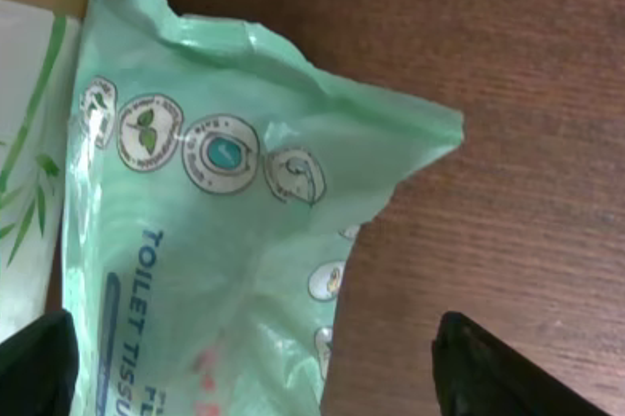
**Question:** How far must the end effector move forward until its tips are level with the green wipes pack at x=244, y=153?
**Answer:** 0.007 m

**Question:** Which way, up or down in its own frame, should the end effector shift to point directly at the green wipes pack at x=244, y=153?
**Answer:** up

